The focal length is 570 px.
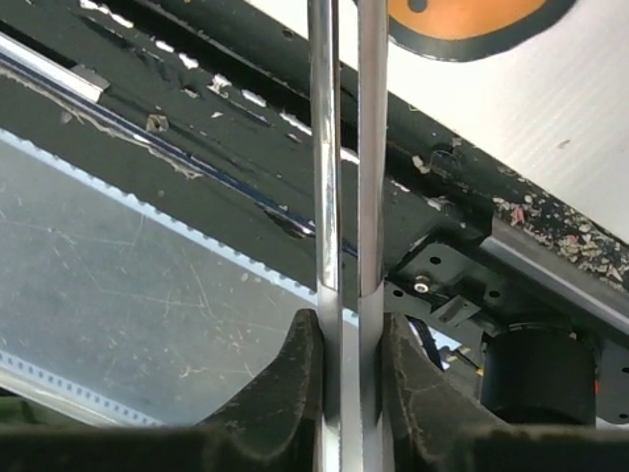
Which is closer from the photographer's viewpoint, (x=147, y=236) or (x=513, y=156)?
(x=513, y=156)

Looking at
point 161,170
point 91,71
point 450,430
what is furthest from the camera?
point 161,170

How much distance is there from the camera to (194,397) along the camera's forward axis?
55.4 cm

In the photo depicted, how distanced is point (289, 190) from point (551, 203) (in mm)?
140

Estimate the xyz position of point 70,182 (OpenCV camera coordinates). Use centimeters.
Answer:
(-14.9, -3.2, 36.5)

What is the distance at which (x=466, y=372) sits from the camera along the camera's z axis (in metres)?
0.383

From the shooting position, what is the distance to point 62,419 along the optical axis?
0.741 m

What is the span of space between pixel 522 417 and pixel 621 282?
3.97 inches

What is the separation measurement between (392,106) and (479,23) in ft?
0.203

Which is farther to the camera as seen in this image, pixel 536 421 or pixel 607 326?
pixel 607 326

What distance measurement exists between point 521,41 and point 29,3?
8.76 inches

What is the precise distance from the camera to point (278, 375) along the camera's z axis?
98 mm

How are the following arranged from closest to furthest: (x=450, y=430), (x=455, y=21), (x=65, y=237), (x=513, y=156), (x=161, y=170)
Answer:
(x=450, y=430), (x=455, y=21), (x=513, y=156), (x=161, y=170), (x=65, y=237)

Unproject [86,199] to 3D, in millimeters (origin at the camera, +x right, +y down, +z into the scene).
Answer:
(-143, -22, 374)

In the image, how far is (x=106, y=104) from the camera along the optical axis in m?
0.310

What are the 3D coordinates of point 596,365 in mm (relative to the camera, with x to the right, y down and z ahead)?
(166, 76, 319)

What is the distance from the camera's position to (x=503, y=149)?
10.08 inches

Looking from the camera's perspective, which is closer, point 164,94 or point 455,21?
point 455,21

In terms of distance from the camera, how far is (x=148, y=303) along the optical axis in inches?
17.60

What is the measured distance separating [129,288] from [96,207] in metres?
0.084

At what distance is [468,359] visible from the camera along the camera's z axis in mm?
373

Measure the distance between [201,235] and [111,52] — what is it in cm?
12.1

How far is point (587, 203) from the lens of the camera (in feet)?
0.861
